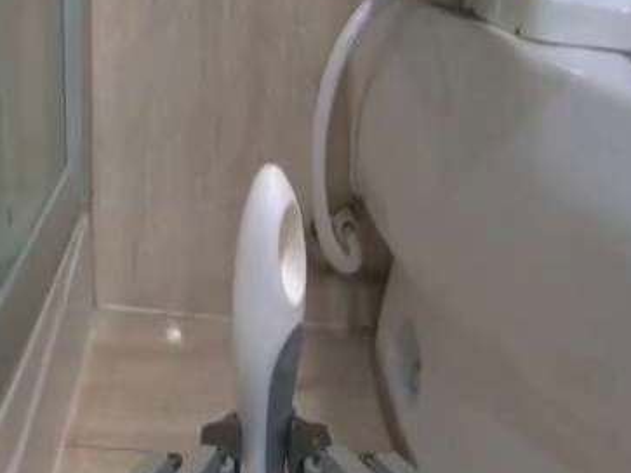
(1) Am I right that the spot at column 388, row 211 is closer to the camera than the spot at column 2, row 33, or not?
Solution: No.
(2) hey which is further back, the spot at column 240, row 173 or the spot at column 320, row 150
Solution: The spot at column 240, row 173.
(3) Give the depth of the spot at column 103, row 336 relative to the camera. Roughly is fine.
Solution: 70 centimeters.
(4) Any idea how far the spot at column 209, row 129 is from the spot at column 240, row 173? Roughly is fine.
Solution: 6 centimeters.
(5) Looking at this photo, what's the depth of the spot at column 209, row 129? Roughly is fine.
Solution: 73 centimeters.
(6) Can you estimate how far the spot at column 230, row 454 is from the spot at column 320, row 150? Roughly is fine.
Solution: 44 centimeters.
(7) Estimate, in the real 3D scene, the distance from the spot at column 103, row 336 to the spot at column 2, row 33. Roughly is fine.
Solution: 31 centimeters.
